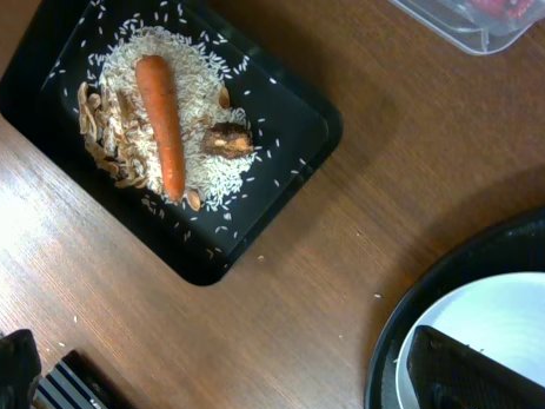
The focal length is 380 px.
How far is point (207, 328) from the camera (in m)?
0.38
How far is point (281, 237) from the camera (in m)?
0.35
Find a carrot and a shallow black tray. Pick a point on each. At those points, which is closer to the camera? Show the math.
Carrot: pixel (153, 74), depth ≈ 31.9 cm
Shallow black tray: pixel (46, 71), depth ≈ 37.2 cm
Compare the depths: 31.9 < 37.2
Closer to the camera: carrot
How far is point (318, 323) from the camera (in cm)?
35.2
